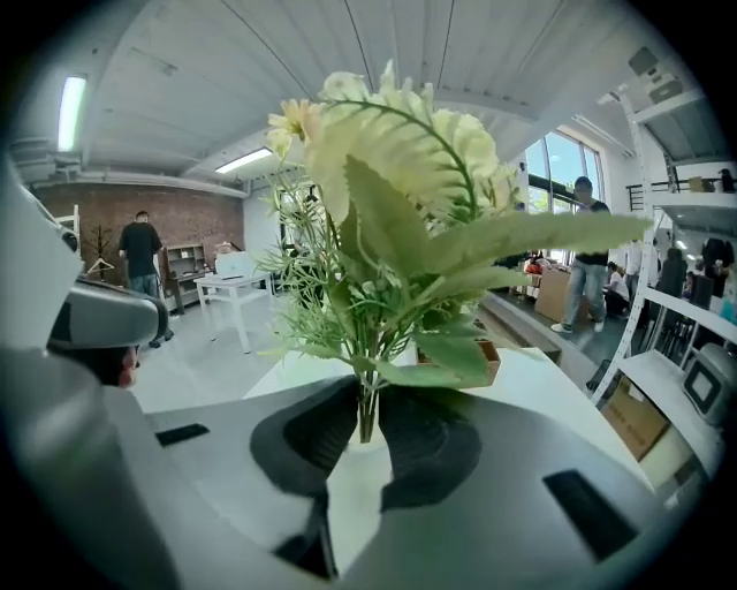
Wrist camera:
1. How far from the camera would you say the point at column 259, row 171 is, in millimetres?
Around 3062 millimetres.
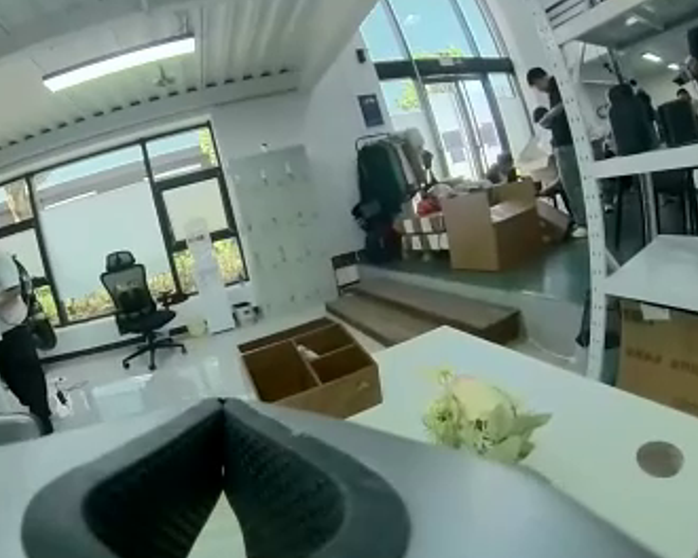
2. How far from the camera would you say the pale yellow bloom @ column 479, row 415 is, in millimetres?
Around 335 millimetres.
